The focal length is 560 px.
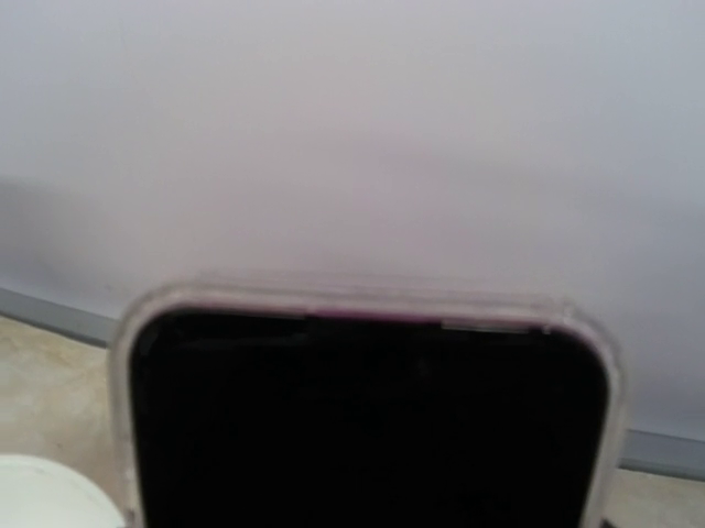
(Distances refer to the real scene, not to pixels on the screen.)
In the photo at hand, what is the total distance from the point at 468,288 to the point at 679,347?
11.6cm

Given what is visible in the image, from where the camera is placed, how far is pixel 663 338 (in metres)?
0.263

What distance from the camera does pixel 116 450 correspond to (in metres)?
0.261

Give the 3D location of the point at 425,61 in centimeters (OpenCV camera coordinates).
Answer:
(3.1, -8.1, 21.5)

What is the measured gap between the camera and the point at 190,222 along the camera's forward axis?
0.961 ft

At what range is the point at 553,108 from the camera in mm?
213

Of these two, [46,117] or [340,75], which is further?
[46,117]

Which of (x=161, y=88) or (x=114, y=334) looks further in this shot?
(x=114, y=334)

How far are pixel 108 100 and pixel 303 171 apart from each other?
0.105m

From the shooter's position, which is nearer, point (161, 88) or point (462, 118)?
point (462, 118)

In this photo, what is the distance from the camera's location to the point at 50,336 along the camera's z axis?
12.63 inches

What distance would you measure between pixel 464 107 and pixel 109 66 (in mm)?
167

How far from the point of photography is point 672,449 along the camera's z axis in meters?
0.290

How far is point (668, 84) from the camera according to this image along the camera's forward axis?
0.641 feet

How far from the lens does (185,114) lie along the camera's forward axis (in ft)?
0.837

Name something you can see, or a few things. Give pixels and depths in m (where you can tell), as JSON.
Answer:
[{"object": "black clear-cased phone", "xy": [364, 430]}, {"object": "washed-out wall", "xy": [353, 132], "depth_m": 0.241}]

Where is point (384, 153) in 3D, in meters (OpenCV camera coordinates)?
(0.017, -0.049, 0.243)

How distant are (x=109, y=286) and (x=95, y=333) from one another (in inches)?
1.28
